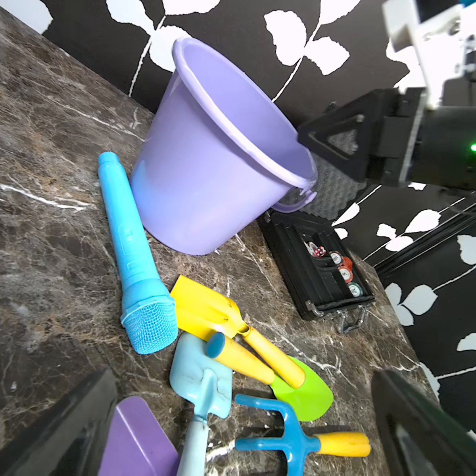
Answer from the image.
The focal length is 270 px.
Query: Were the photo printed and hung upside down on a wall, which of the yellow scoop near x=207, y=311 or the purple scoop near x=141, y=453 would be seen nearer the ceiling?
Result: The purple scoop.
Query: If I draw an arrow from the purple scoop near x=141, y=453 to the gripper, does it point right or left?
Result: Right.
